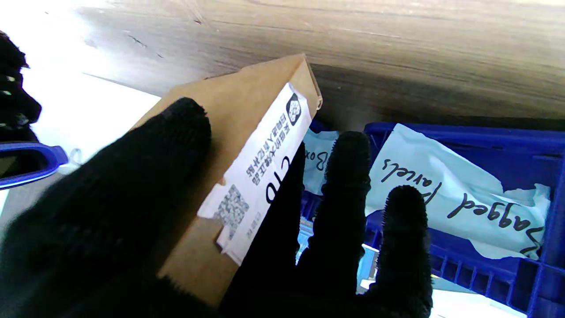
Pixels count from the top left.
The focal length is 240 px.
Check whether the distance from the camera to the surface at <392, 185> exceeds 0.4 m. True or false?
false
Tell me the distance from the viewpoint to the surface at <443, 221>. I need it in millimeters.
The depth is 212 mm.
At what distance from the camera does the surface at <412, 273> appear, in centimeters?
That's 10.5 cm.
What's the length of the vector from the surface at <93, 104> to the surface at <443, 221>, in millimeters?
Somewhere around 938 mm.
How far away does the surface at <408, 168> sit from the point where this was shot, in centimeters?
24.2 cm or so.
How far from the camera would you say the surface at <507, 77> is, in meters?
Looks like 0.162 m.
